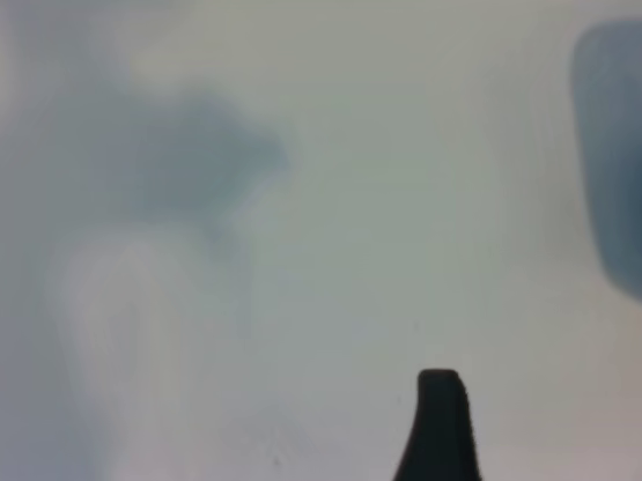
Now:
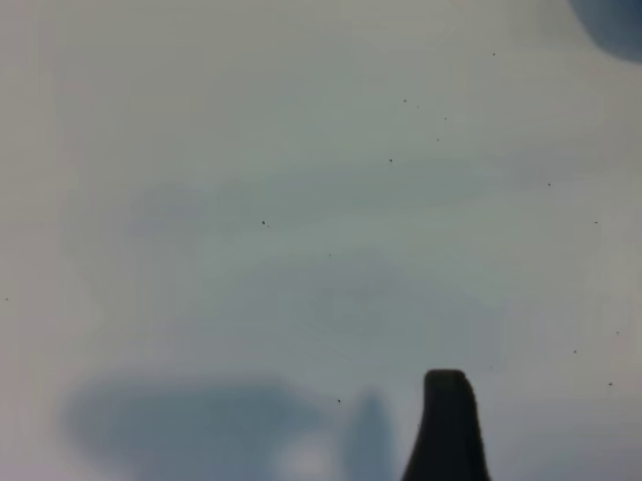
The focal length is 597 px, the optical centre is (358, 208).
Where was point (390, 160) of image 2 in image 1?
[390, 397]
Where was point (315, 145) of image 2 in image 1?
[322, 373]
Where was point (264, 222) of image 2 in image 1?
[272, 458]
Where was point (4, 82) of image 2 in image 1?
[0, 262]
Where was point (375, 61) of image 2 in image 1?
[386, 274]
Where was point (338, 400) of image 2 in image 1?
out of view
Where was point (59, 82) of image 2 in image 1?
[62, 268]
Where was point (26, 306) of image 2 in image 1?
out of view
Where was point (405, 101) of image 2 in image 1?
[410, 328]
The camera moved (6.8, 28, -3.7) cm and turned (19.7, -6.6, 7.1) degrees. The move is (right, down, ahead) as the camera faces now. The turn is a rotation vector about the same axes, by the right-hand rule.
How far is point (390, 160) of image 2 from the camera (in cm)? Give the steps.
Same point in image 1: (390, 397)
Lens distortion: small
With the camera's turn undone = (390, 397) rotated by (-19.7, 6.6, -7.1) degrees = (517, 656)
Disparity in y = 656 - 160 = 496 px
Pixels from centre = 656 - 208 = 448 px
Depth = (focal length · move down - pixels from centre · move ahead) / disparity = (597 · 28 - 448 · (-3.7)) / 496 = (16716 - (-1657.6)) / 496 = 18373.6 / 496 = 37.0 cm
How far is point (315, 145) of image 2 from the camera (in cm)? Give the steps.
Same point in image 1: (322, 373)
Lens distortion: small
With the camera's turn undone = (322, 373) rotated by (-19.7, 6.6, -7.1) degrees = (430, 628)
Disparity in y = 628 - 145 = 483 px
Pixels from centre = 628 - 208 = 420 px
Depth = (focal length · move down - pixels from centre · move ahead) / disparity = (597 · 28 - 420 · (-3.7)) / 483 = (16716 - (-1554)) / 483 = 18270 / 483 = 37.8 cm
